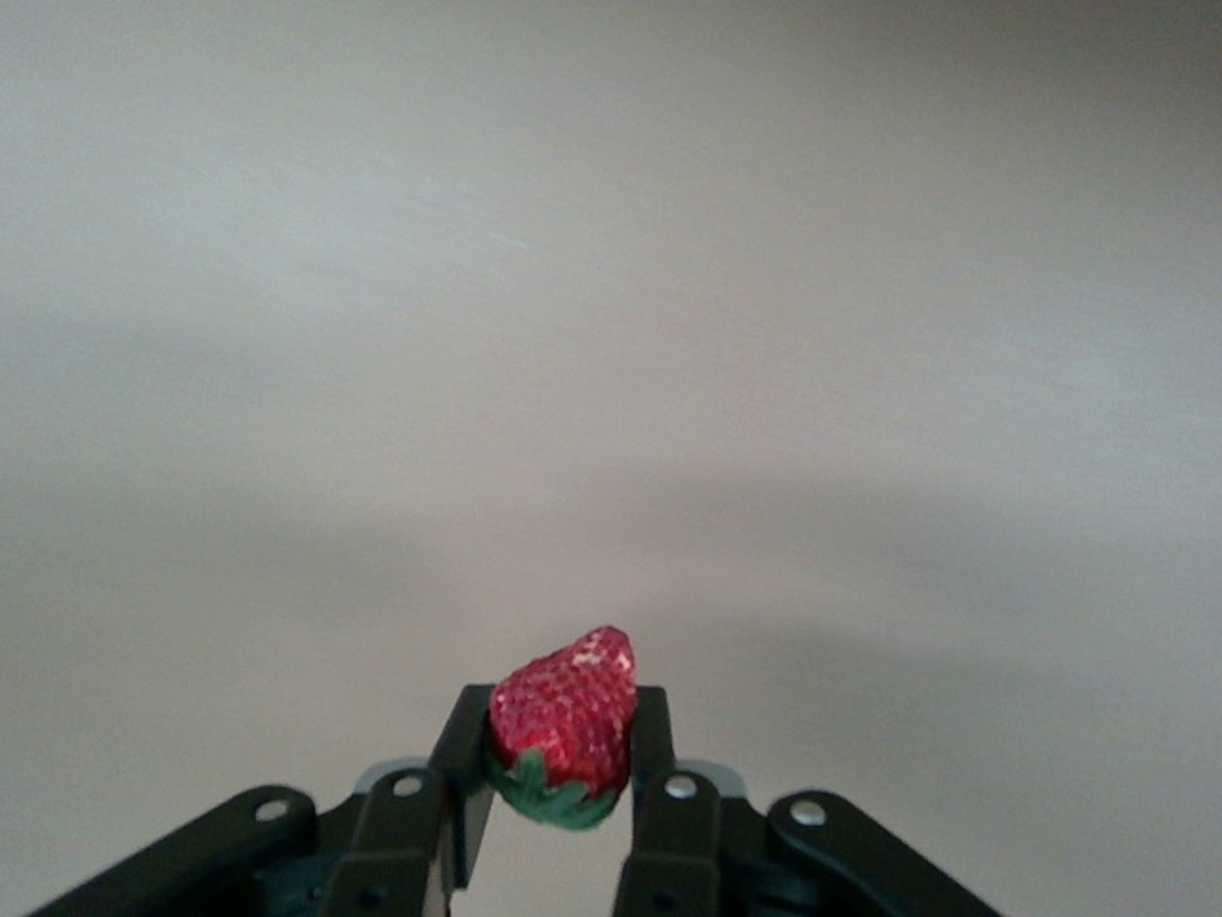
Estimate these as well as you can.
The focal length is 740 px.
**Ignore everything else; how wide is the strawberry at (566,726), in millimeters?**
It's about 27 mm across.

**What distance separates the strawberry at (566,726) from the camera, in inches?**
Depth: 5.3 in.

